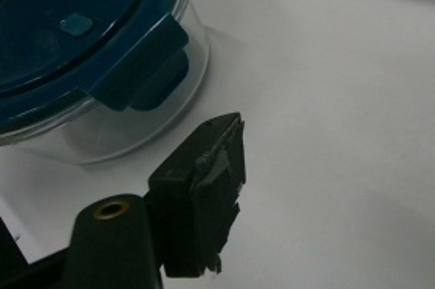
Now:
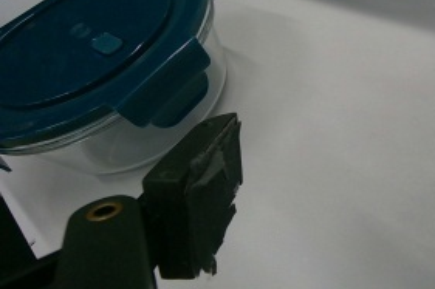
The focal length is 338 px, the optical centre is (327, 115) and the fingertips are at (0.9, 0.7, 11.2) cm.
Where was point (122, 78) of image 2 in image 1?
[94, 60]
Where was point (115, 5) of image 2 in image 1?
out of view
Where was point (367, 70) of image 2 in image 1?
[358, 46]
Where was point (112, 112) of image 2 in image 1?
[86, 96]
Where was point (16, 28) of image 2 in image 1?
out of view
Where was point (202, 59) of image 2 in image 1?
[178, 36]
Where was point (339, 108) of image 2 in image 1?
[330, 87]
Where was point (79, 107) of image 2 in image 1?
[51, 93]
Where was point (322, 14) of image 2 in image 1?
out of view
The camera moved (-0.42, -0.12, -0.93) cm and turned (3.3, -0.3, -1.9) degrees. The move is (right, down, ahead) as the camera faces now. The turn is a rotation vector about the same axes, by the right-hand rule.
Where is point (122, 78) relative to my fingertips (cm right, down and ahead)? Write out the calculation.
In image 1: (94, 60)
Lens distortion: small
Without the rotation = (94, 60) rotated by (-3.3, 0.3, 1.9) degrees = (100, 72)
Shift in x = 100 - 122 = -22 px
Pixels from centre = 100 - 327 = -227 px
Depth = (focal length · move right - pixels from centre · move ahead) / shift = (338 · (-0.42) - (-227) · (-0.93)) / (-22) = (-141.96 - 211.11) / (-22) = -353.07 / (-22) = 16.0 cm
Right of the camera = (x - centre x) · depth / focal length = (122 - 327) · 16.0 / 338 = -9.7 cm
Down from the camera = (y - centre y) · depth / focal length = (78 - 115) · 16.0 / 338 = -1.8 cm
Offset = (right, down, depth) - fingertips = (-9.7, -1.8, 16.0) - (0.9, 0.7, 11.2) = (-10.6, -2.5, 4.8) cm
Between the fingers? no
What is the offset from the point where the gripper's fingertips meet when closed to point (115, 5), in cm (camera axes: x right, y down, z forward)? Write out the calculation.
In image 1: out of view, so can't triangulate
Depth ≈ 20.1 cm
Right of the camera ≈ -12.8 cm
Down from the camera ≈ -6.6 cm
Offset = (right, down, depth) - fingertips = (-12.8, -6.6, 20.1) - (0.9, 0.7, 11.2) = (-13.7, -7.3, 8.9) cm
Between the fingers? no
